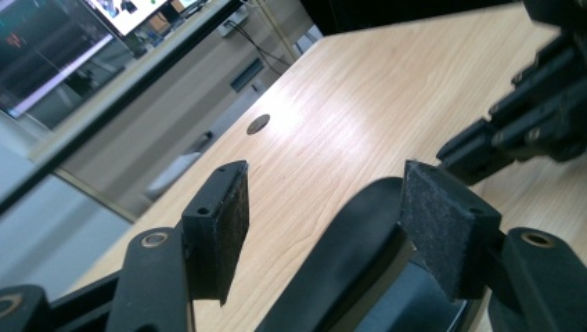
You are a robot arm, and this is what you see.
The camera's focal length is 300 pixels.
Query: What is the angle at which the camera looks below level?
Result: 33°
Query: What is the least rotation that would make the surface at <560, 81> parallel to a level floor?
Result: 73°
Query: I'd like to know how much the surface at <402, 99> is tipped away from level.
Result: 0°
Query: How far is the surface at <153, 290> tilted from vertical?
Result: 54°
